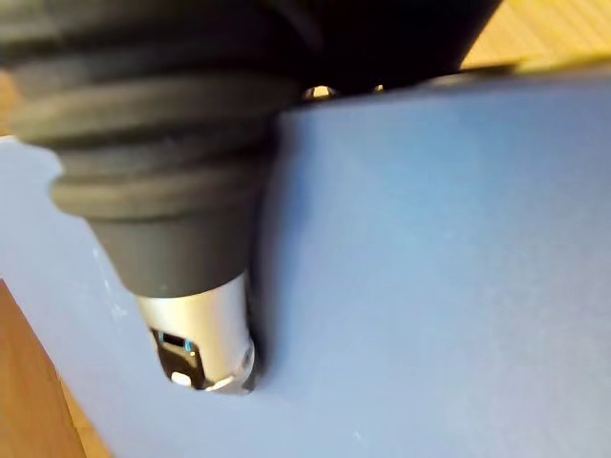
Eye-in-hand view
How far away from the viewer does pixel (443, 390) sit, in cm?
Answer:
7.8cm
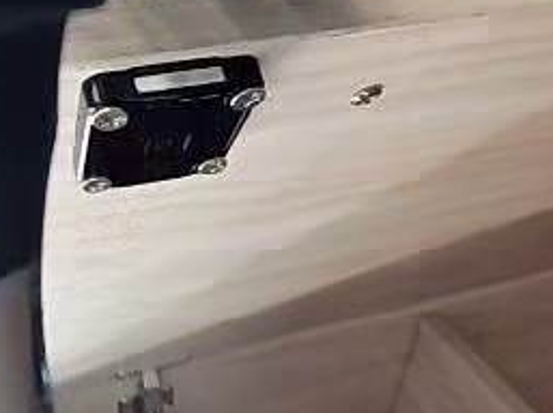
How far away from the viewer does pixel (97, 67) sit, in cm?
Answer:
14.5cm
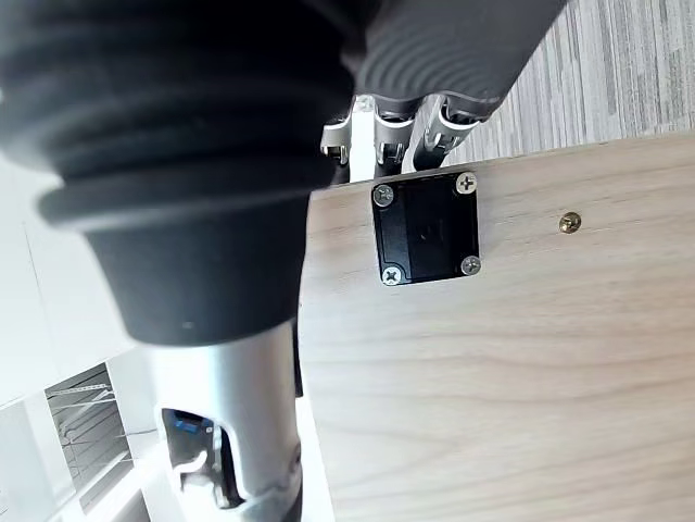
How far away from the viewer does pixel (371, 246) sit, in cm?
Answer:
16.1cm
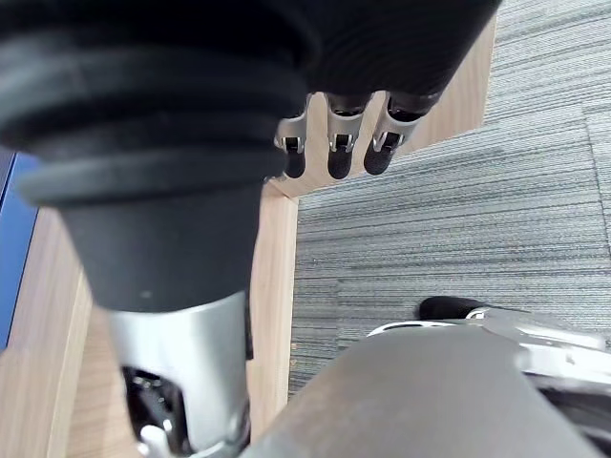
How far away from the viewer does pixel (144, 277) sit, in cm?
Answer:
6.2cm
